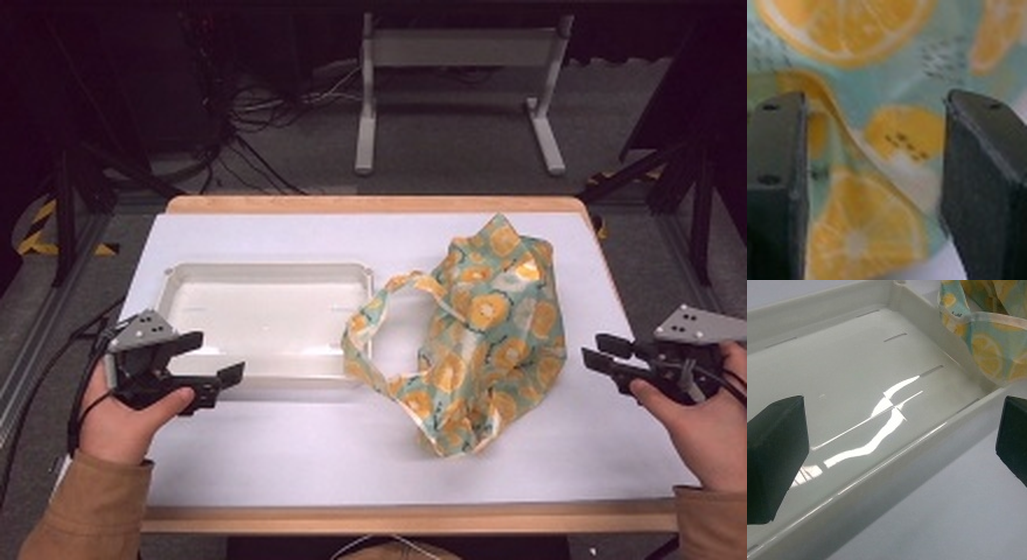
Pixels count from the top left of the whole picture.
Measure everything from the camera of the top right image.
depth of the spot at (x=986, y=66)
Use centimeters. 19.4 centimetres
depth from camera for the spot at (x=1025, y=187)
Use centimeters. 7.6 centimetres
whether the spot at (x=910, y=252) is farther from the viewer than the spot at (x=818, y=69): yes
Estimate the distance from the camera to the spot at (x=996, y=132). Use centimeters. 9.0 centimetres
